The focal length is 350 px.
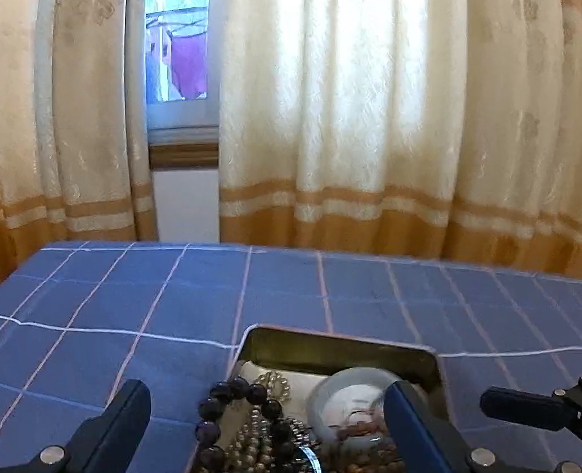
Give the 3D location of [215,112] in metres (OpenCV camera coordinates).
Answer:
(-0.185, -0.323, 0.837)

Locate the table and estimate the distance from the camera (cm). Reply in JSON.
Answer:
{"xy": [150, 309], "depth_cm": 32.8}

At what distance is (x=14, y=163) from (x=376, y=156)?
87.5cm

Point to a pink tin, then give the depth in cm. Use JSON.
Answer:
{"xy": [341, 345], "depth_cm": 24.7}

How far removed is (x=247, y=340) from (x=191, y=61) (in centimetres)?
86.4

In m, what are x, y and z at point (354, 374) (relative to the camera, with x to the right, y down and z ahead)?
(0.049, 0.103, 0.243)

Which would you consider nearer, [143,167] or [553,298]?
[553,298]

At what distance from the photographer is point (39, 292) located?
340 mm

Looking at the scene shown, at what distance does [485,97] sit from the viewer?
27.69 inches

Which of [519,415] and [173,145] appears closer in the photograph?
[519,415]

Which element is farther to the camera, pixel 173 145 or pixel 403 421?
pixel 173 145

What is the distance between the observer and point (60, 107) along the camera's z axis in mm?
577

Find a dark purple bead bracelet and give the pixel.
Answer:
[232,466]

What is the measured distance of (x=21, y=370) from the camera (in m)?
0.22

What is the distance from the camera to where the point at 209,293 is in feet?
1.19

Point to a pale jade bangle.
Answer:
[322, 401]

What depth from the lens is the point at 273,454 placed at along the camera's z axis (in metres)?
0.18

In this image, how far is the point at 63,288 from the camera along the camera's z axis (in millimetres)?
353

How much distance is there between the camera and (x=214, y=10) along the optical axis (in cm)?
75.5

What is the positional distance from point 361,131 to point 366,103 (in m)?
0.06

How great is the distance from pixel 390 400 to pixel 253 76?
0.70 metres
